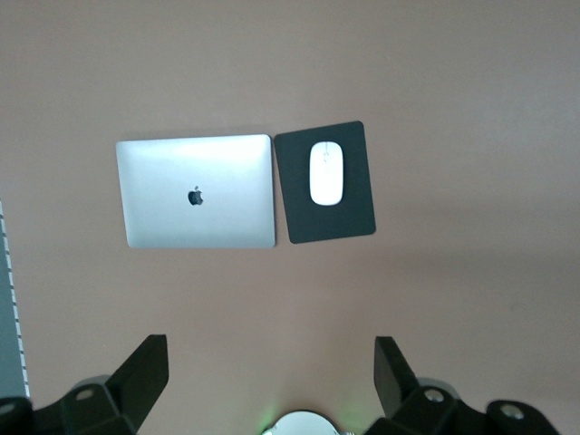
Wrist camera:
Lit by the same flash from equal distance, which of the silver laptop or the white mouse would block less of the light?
the white mouse

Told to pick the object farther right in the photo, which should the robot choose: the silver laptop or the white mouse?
the white mouse

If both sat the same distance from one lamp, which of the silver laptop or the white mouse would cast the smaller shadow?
the white mouse

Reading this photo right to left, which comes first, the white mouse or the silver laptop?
the white mouse

